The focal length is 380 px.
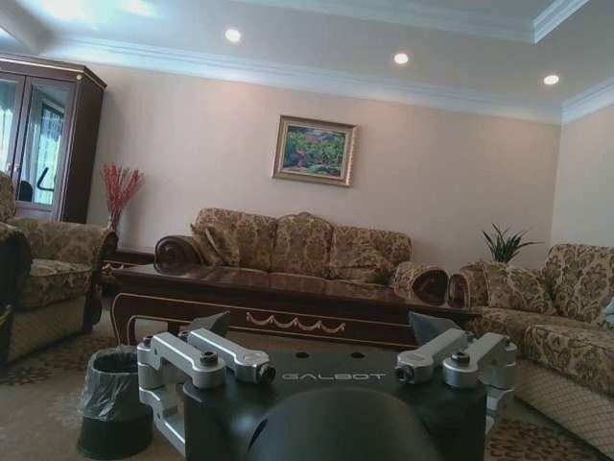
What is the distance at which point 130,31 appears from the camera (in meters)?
3.526

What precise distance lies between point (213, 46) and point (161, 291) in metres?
2.858

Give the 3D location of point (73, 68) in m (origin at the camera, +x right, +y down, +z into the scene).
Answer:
(-2.044, -1.474, 3.333)

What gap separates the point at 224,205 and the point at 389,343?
251.1 cm

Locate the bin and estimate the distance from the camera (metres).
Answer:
(114, 398), 1.128 metres

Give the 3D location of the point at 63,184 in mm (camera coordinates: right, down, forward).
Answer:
(-2133, -435, 3343)

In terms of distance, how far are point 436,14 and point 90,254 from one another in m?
3.023

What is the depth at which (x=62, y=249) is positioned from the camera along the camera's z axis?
7.360 ft

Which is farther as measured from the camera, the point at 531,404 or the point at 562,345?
the point at 531,404

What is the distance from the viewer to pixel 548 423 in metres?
1.797

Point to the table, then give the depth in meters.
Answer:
[287,293], 1.692 meters

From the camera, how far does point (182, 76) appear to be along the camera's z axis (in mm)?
3826

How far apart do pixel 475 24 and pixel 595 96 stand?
5.334ft

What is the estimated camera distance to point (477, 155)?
154.53 inches

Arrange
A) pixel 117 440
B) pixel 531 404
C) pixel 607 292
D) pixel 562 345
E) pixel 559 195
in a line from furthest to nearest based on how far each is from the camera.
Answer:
pixel 559 195
pixel 607 292
pixel 531 404
pixel 562 345
pixel 117 440

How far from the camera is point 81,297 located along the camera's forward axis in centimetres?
219.5

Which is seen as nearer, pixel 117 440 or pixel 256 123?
pixel 117 440

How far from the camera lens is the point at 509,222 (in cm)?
390.5

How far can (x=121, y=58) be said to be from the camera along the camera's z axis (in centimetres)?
379.7
